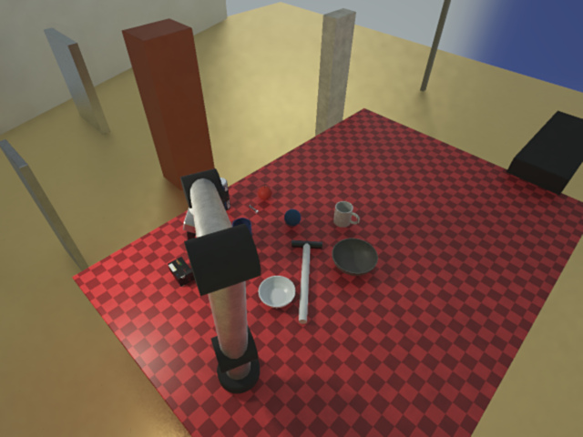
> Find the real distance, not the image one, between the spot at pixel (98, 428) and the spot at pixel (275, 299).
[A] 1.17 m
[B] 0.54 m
[A] 1.17 m
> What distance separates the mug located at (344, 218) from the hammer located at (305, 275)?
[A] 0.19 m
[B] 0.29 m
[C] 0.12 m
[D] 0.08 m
[B] 0.29 m
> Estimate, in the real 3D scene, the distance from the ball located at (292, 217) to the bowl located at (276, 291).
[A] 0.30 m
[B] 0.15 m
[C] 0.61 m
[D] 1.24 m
[A] 0.30 m
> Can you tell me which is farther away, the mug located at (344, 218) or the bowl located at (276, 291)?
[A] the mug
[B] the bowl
[A] the mug
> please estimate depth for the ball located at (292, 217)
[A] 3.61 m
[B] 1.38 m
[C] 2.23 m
[B] 1.38 m
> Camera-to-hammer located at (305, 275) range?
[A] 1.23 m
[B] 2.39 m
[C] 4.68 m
[A] 1.23 m
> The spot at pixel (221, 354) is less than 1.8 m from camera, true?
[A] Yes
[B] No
[A] Yes
